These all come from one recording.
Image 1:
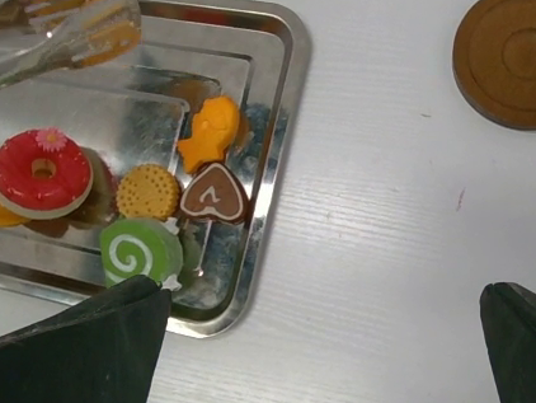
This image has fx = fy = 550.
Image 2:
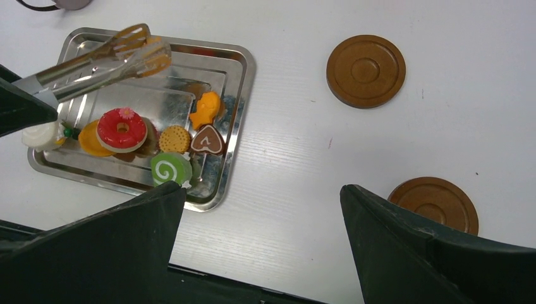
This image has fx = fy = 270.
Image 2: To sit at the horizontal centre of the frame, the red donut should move right.
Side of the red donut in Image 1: left.
